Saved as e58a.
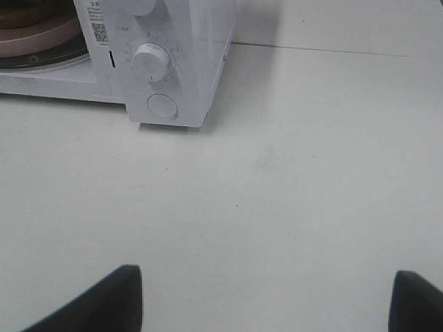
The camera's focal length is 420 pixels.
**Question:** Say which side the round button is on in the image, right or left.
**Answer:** left

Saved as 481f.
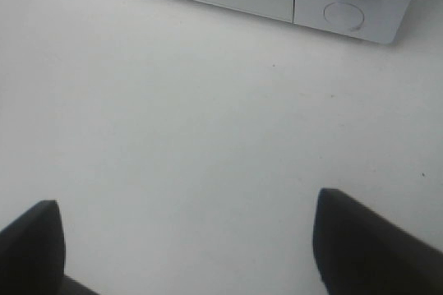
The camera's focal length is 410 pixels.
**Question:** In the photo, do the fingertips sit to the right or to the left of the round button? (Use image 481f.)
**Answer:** left

